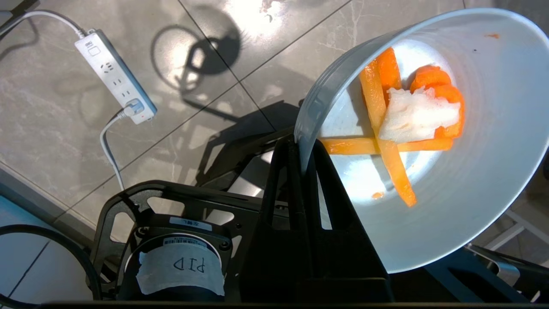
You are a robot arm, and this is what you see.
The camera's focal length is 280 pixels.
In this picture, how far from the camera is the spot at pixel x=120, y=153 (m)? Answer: 0.744 m
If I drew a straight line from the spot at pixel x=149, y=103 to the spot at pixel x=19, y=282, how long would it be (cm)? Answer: 47.3 cm
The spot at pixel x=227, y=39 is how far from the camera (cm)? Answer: 66.5 cm
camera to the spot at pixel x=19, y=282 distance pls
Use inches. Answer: 23.7 in
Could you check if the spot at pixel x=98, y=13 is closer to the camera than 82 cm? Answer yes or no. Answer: yes
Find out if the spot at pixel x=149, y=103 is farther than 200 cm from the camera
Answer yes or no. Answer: no
